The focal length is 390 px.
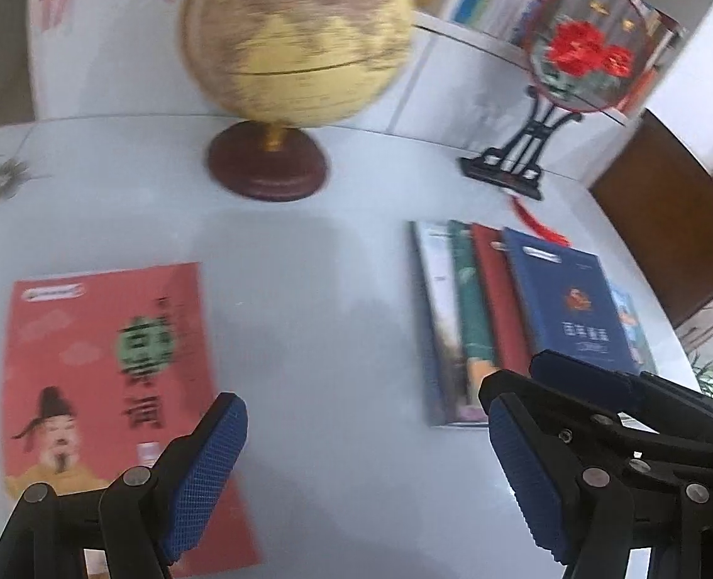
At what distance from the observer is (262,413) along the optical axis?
0.830 ft

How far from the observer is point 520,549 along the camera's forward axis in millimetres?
239

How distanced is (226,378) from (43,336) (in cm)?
14.7

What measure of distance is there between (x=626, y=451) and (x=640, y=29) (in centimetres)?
56.2

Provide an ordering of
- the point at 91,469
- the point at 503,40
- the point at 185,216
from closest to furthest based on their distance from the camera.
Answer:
the point at 91,469, the point at 185,216, the point at 503,40

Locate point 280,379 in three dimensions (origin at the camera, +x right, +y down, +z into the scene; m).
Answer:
(-0.056, 0.065, 0.272)

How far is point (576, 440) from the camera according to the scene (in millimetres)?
94

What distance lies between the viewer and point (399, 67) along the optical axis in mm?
280

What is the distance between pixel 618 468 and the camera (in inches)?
3.01

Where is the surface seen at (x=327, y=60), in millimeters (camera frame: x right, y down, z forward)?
(-21, -160, 236)

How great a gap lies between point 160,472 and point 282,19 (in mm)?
261

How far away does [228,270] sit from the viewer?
313mm

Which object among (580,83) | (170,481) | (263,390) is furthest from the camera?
(580,83)

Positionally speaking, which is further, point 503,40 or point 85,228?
point 503,40

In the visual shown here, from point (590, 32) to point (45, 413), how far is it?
26.86 inches

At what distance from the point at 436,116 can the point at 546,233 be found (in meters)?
0.239

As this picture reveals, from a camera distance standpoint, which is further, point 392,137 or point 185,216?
point 392,137

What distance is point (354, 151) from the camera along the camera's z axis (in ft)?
1.567

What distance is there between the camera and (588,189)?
2.461 ft

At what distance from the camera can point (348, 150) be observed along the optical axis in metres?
0.475

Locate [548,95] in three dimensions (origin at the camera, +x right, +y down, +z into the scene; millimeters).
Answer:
(265, -271, 441)

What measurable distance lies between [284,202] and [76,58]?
0.322m

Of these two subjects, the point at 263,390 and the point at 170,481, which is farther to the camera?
the point at 263,390
